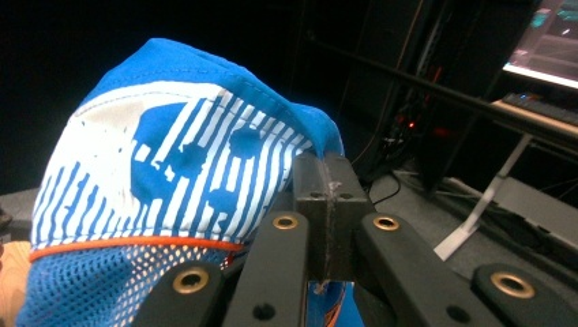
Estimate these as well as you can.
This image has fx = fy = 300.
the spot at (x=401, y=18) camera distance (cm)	122.0
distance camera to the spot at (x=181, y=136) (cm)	9.5
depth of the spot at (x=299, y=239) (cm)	6.8
